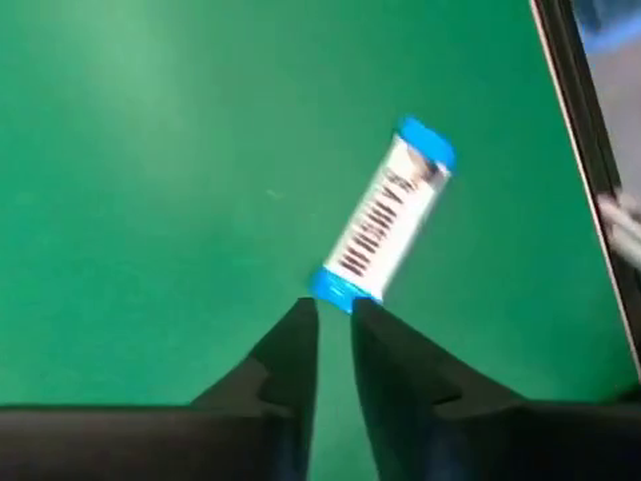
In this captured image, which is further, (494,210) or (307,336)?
(494,210)

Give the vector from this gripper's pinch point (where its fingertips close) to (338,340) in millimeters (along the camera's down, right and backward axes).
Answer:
(28, 4, -99)

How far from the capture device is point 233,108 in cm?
19.4

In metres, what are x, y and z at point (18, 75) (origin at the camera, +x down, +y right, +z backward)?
(-0.068, -0.125, -0.171)

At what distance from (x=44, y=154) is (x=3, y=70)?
3.7 cm

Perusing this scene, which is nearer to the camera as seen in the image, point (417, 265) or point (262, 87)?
point (262, 87)

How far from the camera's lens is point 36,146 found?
17.3cm

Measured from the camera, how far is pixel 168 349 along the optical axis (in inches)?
7.41

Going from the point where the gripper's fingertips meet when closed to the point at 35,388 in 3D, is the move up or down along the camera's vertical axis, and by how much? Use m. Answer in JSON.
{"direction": "down", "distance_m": 0.042}

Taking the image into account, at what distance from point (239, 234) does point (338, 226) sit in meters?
0.047

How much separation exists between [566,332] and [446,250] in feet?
0.284

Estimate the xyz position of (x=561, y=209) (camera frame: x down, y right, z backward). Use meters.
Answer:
(-0.017, 0.130, -0.240)

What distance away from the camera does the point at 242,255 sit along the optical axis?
0.196m

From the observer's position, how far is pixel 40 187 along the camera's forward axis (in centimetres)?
17.4

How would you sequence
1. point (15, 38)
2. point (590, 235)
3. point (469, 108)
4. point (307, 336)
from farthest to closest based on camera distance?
1. point (590, 235)
2. point (469, 108)
3. point (15, 38)
4. point (307, 336)

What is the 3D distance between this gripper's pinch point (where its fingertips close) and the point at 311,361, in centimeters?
3.5

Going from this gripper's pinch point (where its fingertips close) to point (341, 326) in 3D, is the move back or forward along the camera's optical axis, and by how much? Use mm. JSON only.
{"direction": "forward", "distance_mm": 99}

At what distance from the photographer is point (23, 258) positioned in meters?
0.172

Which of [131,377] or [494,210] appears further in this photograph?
[494,210]

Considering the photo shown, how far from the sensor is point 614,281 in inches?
9.86

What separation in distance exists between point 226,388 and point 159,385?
0.145 metres

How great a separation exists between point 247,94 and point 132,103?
1.97 inches

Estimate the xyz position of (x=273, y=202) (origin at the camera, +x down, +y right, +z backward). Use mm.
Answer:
(-18, -22, -200)

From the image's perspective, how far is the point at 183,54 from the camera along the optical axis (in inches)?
7.41

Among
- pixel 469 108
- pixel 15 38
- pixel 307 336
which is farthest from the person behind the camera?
pixel 469 108

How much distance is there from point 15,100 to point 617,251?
12.16 inches

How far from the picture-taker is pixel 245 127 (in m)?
0.196
